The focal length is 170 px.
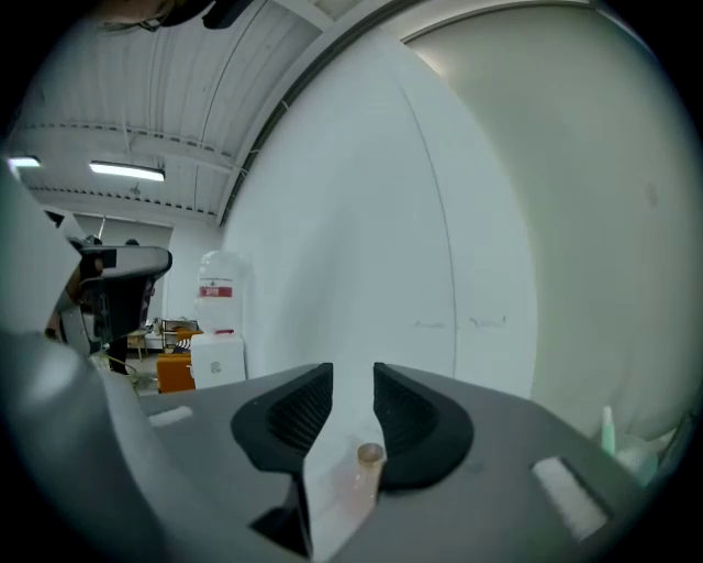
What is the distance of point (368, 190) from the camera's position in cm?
29.4

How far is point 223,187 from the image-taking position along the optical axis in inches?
82.52

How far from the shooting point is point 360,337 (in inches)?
10.89

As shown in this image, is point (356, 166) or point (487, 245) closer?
point (487, 245)

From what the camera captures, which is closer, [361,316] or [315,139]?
[361,316]

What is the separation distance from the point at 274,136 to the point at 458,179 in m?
1.617

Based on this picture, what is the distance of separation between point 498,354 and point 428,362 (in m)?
0.086

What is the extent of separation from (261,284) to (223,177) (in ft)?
8.387

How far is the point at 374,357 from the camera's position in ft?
0.832

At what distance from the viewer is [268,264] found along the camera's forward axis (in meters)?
0.615

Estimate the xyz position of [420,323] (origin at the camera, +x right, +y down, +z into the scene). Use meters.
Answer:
(0.091, 0.058, 0.210)

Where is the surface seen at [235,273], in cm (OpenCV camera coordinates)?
(-66.7, -4.2, 83.0)

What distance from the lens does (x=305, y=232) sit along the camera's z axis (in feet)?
1.428

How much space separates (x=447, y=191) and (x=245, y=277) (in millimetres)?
1017

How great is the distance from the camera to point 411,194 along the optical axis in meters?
0.234

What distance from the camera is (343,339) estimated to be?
0.303m

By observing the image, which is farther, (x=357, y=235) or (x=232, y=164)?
(x=232, y=164)

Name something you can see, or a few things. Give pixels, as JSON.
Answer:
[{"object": "bottle", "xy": [368, 472]}]
